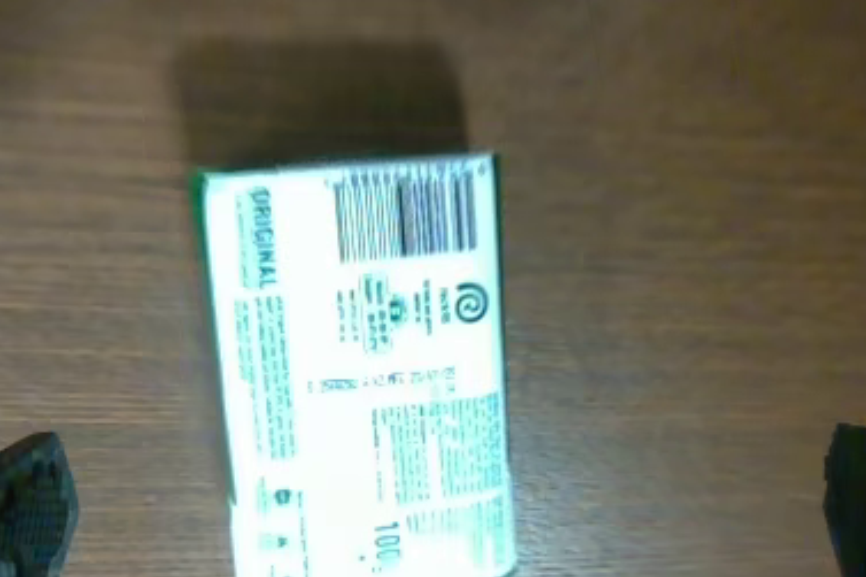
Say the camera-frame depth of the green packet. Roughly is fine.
Approximately 5 inches
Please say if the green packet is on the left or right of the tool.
Left
